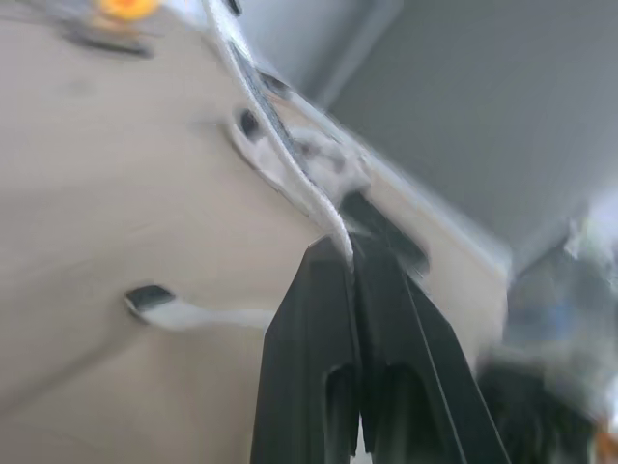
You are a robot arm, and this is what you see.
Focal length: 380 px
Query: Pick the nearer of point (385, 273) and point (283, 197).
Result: point (385, 273)
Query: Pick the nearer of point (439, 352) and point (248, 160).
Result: point (439, 352)
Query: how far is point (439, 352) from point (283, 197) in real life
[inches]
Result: 13.7
